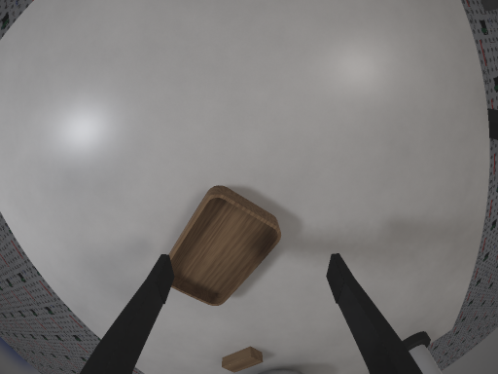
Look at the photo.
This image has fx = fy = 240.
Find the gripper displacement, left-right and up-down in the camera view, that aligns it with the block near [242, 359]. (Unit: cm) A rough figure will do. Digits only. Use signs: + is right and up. [-1, -19]
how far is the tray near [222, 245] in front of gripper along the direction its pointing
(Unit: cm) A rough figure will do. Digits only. 5
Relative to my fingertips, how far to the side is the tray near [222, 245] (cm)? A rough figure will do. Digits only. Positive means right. -2
